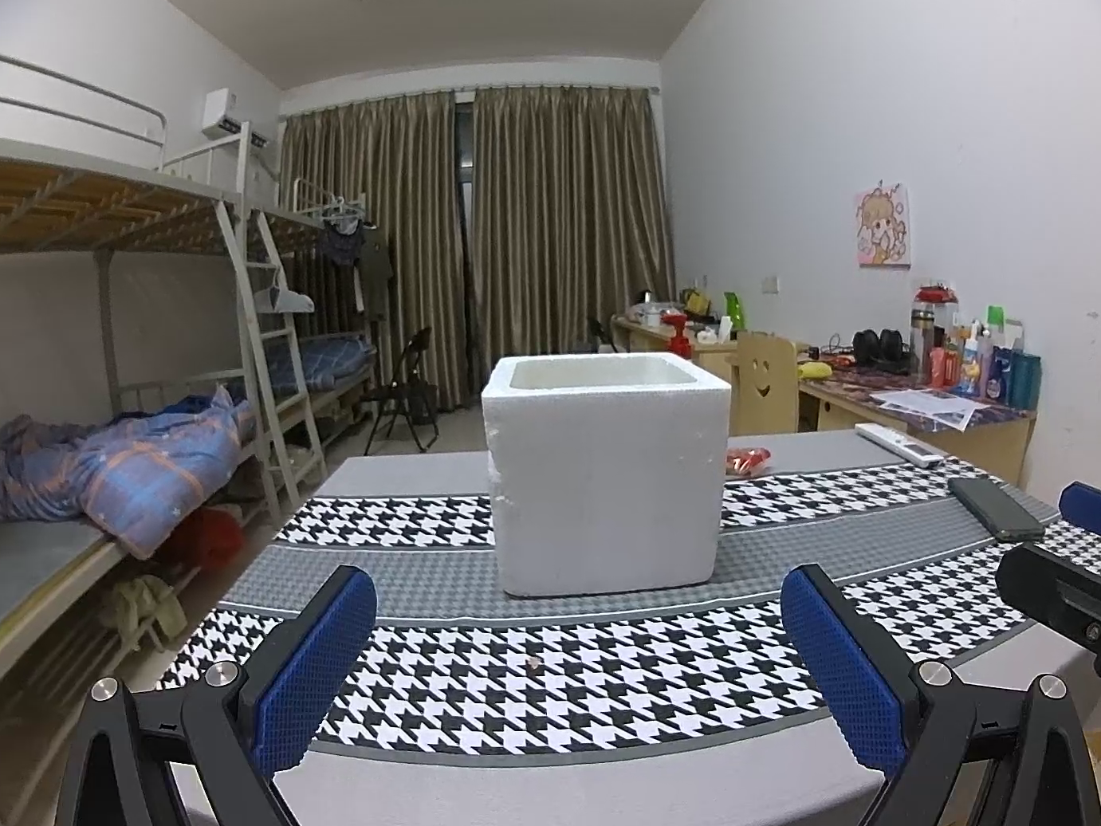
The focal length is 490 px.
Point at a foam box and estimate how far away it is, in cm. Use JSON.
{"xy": [607, 485], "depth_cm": 34.1}
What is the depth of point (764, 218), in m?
2.343
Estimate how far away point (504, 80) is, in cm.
338.6
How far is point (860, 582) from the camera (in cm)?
35.0
